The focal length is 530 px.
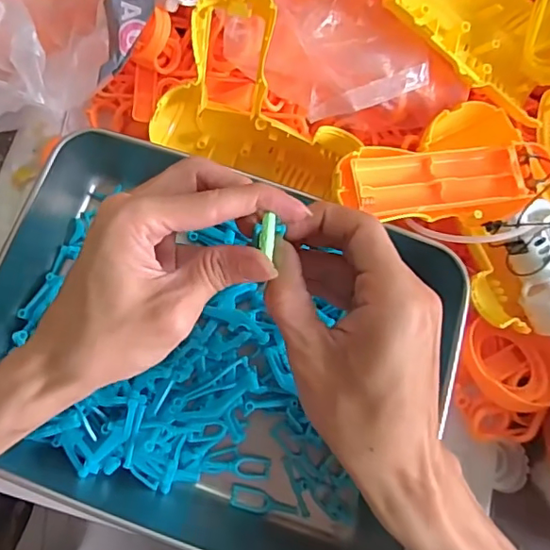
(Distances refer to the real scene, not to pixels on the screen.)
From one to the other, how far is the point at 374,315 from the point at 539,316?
0.466 ft

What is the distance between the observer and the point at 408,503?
0.818 ft

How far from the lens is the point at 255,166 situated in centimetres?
35.0

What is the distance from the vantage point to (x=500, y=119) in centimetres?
33.2

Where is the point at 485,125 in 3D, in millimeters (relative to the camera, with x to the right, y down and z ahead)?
(126, -92, 335)

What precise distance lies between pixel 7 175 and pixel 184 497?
232mm

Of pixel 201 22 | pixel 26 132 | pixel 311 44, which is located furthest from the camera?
pixel 26 132

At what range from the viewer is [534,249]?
31.4 centimetres

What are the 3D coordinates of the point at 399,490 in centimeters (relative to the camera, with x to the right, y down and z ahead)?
(5.2, 9.2, 24.8)

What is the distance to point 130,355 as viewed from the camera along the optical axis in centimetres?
22.2

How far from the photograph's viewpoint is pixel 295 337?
0.24 meters

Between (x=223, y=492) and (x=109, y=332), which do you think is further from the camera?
(x=223, y=492)

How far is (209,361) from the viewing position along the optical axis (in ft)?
1.06

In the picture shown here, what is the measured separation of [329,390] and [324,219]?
75 mm

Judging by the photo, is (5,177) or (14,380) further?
(5,177)

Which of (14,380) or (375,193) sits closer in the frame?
(14,380)

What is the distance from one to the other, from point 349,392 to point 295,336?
32 millimetres

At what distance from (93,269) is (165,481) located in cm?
15.0

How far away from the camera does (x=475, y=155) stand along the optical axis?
327 mm

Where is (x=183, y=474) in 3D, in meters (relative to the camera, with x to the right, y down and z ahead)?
(-0.055, 0.115, 0.317)

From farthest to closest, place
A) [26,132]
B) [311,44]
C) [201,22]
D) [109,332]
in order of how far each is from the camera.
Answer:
[26,132] → [311,44] → [201,22] → [109,332]

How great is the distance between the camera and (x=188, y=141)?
346mm

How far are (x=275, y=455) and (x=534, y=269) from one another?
0.601 feet
